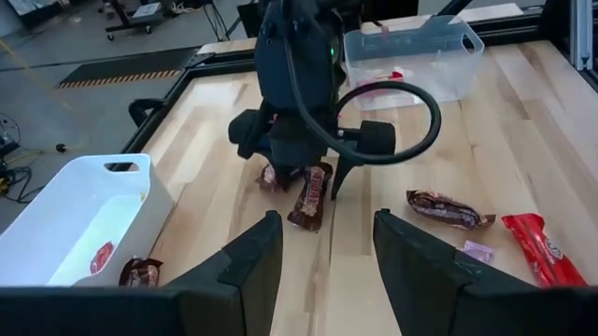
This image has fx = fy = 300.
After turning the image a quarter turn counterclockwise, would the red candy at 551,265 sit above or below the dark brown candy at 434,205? Above
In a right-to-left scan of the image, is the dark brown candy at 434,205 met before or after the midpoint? Before
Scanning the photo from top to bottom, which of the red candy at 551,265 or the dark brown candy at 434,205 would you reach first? The dark brown candy
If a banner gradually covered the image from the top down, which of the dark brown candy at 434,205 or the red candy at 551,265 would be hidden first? The dark brown candy
